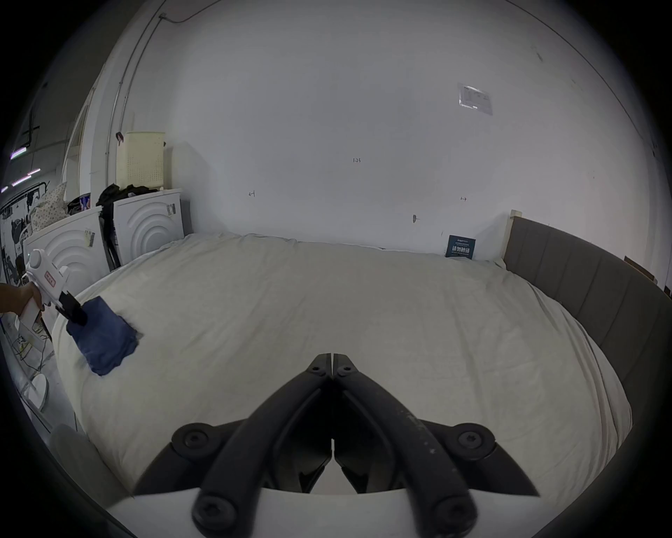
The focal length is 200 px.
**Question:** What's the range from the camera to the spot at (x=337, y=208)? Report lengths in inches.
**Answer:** Around 42 inches.

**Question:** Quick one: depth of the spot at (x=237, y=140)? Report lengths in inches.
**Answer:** Estimated at 39 inches.

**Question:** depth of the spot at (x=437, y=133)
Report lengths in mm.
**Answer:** It's roughly 805 millimetres from the lens.

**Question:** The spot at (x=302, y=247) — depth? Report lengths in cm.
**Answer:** The camera is 95 centimetres from the spot at (x=302, y=247).

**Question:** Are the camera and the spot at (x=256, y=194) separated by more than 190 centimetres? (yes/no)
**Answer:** No

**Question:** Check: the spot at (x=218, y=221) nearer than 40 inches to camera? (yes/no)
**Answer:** No

